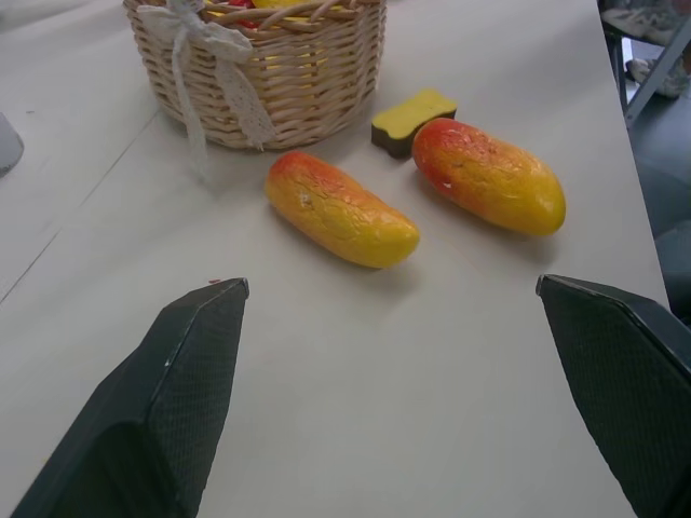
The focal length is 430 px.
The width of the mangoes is 4 cm.
